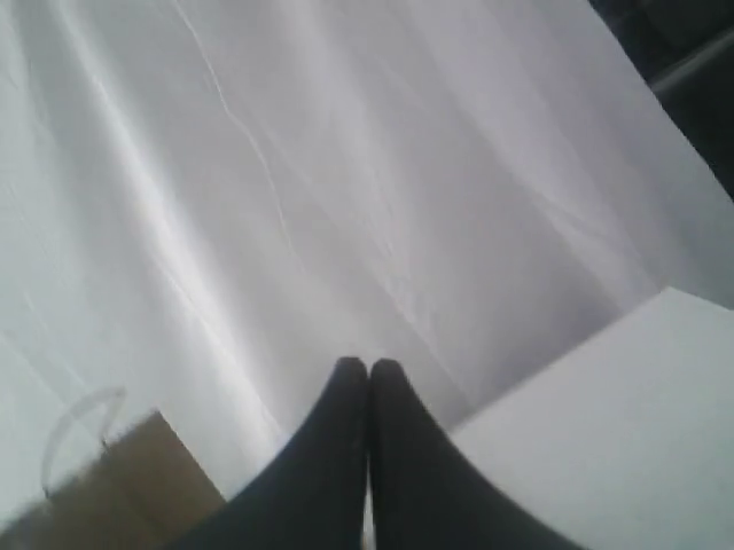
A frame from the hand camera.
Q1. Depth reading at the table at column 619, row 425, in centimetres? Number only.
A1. 56.6

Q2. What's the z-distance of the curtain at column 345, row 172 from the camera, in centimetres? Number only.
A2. 77.5

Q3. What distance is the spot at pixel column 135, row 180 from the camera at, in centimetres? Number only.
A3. 80.1

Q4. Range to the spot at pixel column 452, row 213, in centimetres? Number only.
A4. 77.3

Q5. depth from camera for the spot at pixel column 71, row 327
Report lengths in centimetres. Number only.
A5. 84.7

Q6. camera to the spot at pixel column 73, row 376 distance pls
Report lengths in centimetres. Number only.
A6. 86.1

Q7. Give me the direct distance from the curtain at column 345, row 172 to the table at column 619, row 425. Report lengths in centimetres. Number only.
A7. 44.8

